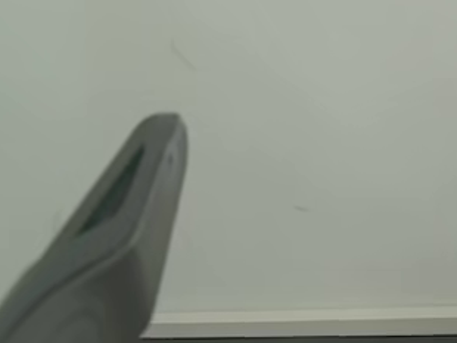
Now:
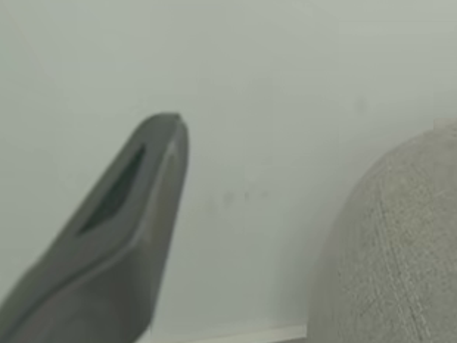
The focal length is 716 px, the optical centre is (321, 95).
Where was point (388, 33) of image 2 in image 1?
out of view
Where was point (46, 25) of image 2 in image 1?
out of view
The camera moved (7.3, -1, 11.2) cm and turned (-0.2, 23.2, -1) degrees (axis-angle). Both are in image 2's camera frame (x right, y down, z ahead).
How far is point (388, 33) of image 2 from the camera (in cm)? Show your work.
In image 1: out of view, so can't triangulate
Estimated depth ≈ 51.2 cm
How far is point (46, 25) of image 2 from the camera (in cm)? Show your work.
In image 1: out of view, so can't triangulate
Estimated depth ≈ 47.6 cm
